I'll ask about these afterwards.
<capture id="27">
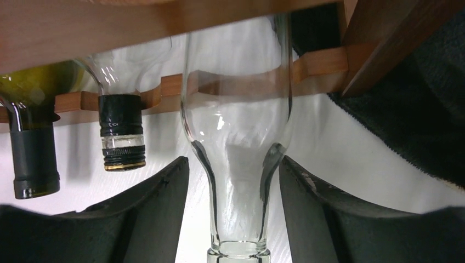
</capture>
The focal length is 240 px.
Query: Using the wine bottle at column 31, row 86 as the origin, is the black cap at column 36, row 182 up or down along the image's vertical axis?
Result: down
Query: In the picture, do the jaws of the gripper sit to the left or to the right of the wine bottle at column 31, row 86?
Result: right
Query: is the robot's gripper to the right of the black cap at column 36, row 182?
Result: yep
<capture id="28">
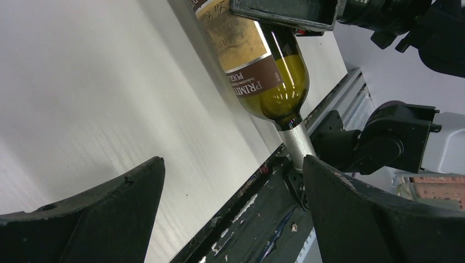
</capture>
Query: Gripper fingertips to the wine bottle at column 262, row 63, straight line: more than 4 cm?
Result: yep
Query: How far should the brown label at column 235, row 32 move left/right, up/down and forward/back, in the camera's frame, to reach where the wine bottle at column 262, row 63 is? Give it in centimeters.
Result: 2.3 cm to the right, then 2.3 cm down, then 0.6 cm forward
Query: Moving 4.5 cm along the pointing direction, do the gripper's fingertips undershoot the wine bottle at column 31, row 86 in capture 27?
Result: yep
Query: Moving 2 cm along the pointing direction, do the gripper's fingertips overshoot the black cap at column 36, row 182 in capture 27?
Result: yep
